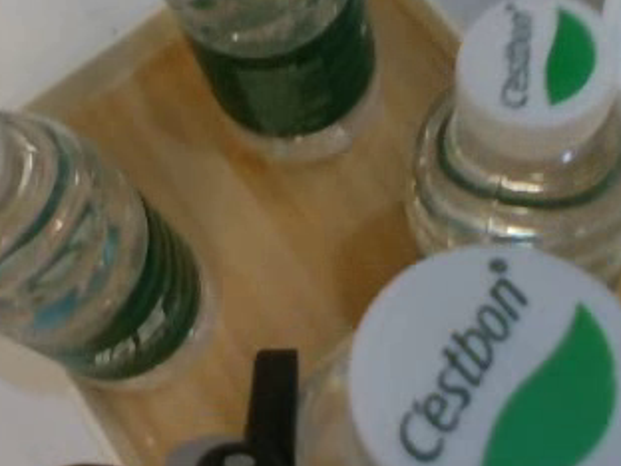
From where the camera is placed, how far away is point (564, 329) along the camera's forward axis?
0.154 meters

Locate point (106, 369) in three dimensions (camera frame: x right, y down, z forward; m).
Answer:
(-0.066, 0.044, 0.385)

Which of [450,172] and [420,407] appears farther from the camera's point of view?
[450,172]

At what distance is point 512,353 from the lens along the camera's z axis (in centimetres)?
15.2

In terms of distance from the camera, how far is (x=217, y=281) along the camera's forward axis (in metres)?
0.448

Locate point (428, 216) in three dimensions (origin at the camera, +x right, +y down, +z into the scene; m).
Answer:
(0.030, -0.004, 0.308)

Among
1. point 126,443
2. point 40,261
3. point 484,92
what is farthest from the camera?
point 126,443

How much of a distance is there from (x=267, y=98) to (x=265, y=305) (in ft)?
0.281

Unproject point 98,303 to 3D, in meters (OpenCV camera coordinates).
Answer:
(-0.060, 0.020, 0.337)

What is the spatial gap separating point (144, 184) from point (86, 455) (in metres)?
0.105

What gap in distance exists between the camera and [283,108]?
0.402m

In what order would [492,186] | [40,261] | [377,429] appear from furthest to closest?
[40,261] → [492,186] → [377,429]

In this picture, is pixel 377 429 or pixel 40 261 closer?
pixel 377 429

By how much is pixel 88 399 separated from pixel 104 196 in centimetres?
13.1

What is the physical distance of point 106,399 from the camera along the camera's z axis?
0.439m

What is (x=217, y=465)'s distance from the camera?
0.137 meters

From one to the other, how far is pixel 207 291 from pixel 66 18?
0.478ft

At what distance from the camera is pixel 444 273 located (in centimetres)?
16.0

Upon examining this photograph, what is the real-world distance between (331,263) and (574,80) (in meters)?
0.204

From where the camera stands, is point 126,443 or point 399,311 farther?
point 126,443

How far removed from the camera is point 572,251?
0.297m

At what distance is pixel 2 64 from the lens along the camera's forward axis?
497 mm
